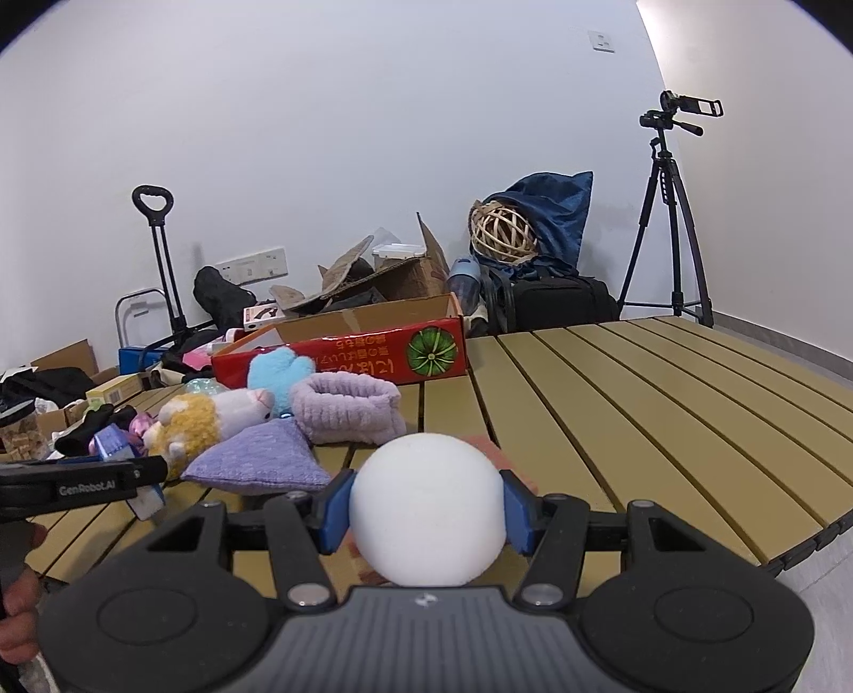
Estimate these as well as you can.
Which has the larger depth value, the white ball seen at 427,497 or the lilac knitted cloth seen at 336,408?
The lilac knitted cloth

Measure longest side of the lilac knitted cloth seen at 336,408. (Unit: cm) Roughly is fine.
9 cm

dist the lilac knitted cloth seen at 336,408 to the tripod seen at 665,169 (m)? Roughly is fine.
1.04 m

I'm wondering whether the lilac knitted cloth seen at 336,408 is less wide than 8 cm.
Yes

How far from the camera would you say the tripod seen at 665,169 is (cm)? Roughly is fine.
80 cm

